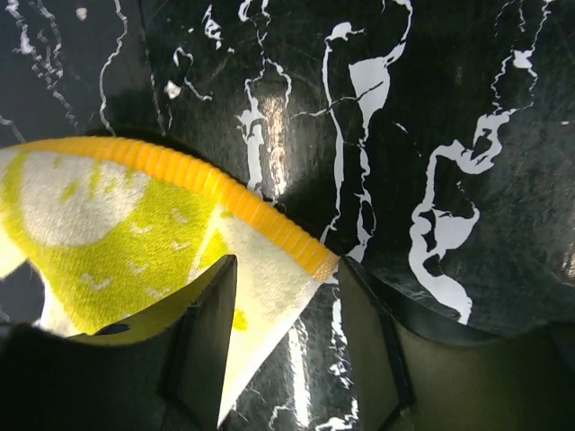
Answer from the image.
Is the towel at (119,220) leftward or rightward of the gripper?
Left.
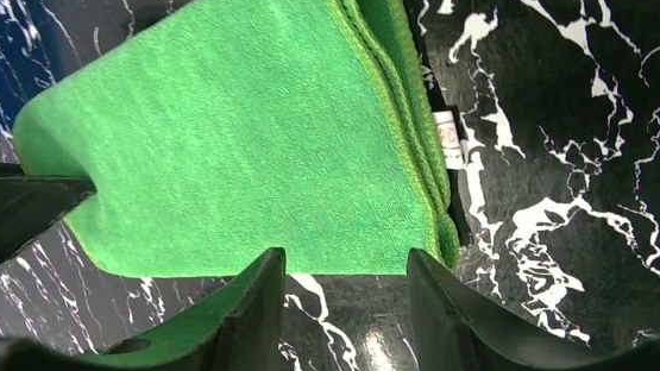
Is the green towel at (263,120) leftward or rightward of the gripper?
Left.
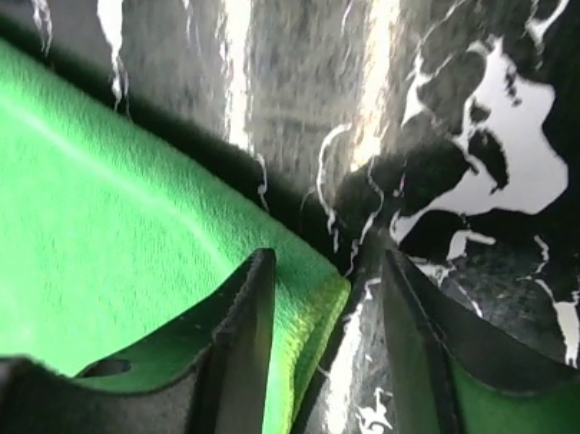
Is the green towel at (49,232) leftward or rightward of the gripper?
Left.
